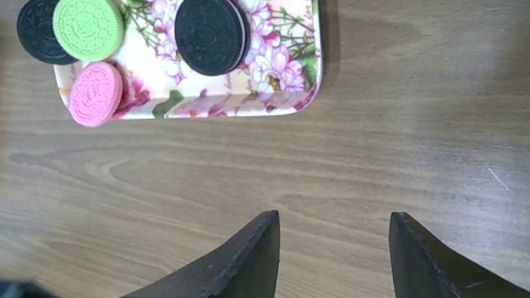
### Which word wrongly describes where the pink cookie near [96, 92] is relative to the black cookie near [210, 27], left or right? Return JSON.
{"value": "right"}

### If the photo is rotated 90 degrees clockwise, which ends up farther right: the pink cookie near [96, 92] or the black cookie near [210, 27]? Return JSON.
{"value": "the black cookie"}

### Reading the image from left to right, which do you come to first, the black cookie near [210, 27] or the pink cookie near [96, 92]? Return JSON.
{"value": "the pink cookie"}

